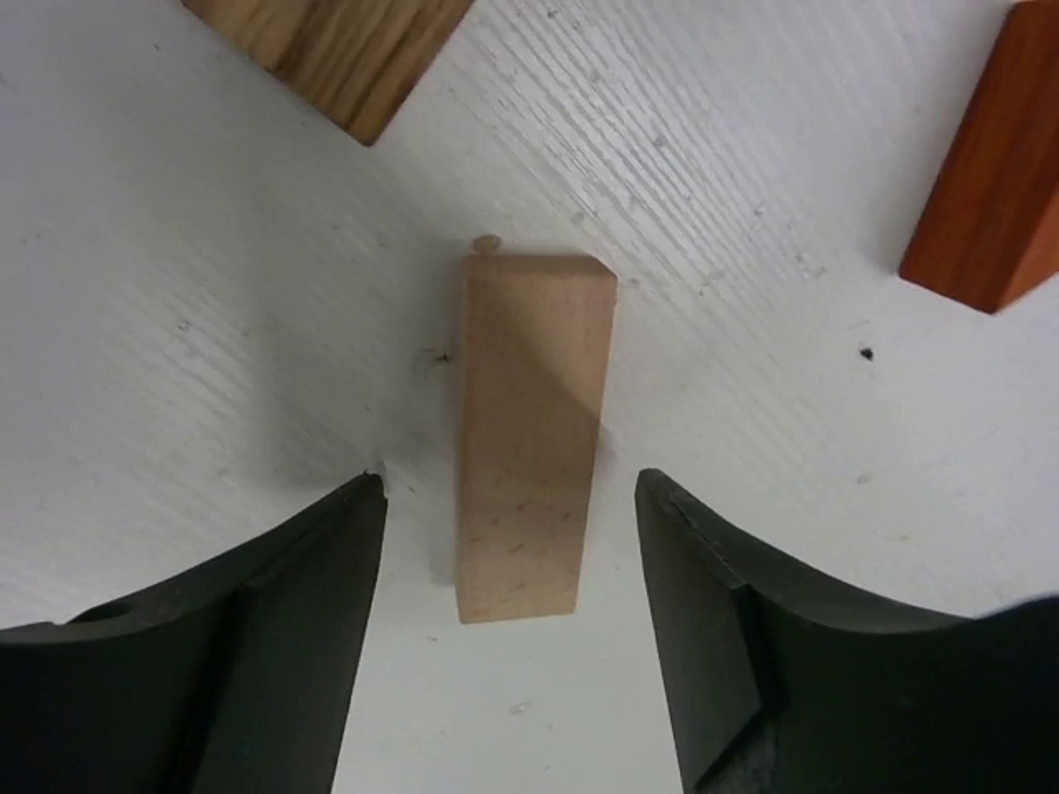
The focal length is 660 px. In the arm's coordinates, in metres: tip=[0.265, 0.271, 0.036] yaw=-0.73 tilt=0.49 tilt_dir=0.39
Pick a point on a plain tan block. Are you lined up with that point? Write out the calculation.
Plain tan block: pixel (533, 430)
Where the gripper would land: (509, 486)
Gap right in the image ≈ 0.005 m
Gap up in the image ≈ 0.017 m
Image right, in the arm's axes = (cos(yaw), sin(yaw)) = (cos(-0.73), sin(-0.73)) = (0.745, -0.667)
Image up, in the arm's axes = (-sin(yaw), cos(yaw)) = (0.667, 0.745)
Move = gap right × image right + gap up × image up = 0.005 × (0.745, -0.667) + 0.017 × (0.667, 0.745) = (0.015, 0.009) m
Goal = tip + move = (0.265, 0.271) + (0.015, 0.009) = (0.280, 0.280) m
Distance to move = √(0.015² + 0.009²) = 0.017 m
Lined up (within 0.02 m)? 0.017 < 0.02, so yes
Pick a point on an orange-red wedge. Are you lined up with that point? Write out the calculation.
Orange-red wedge: pixel (993, 182)
Where the gripper would land: (509, 486)
Gap right in the image ≈ 0.101 m
Gap up in the image ≈ 0.063 m
Image right, in the arm's axes = (cos(yaw), sin(yaw)) = (cos(-0.73), sin(-0.73)) = (0.745, -0.667)
Image up, in the arm's axes = (-sin(yaw), cos(yaw)) = (0.667, 0.745)
Move = gap right × image right + gap up × image up = 0.101 × (0.745, -0.667) + 0.063 × (0.667, 0.745) = (0.117, -0.020) m
Goal = tip + move = (0.265, 0.271) + (0.117, -0.020) = (0.382, 0.251) m
Distance to move = √(0.117² + (-0.020)²) = 0.119 m
Lined up (within 0.02 m)? 0.119 ≥ 0.02, so no
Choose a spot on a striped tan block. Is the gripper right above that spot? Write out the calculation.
Striped tan block: pixel (333, 52)
Where the gripper would land: (509, 486)
Gap right in the image ≈ -0.026 m
Gap up in the image ≈ 0.087 m
Image right, in the arm's axes = (cos(yaw), sin(yaw)) = (cos(-0.73), sin(-0.73)) = (0.745, -0.667)
Image up, in the arm's axes = (-sin(yaw), cos(yaw)) = (0.667, 0.745)
Move = gap right × image right + gap up × image up = -0.026 × (0.745, -0.667) + 0.087 × (0.667, 0.745) = (0.039, 0.082) m
Goal = tip + move = (0.265, 0.271) + (0.039, 0.082) = (0.304, 0.353) m
Distance to move = √(0.039² + 0.082²) = 0.091 m
Lined up (within 0.02 m)? 0.091 ≥ 0.02, so no
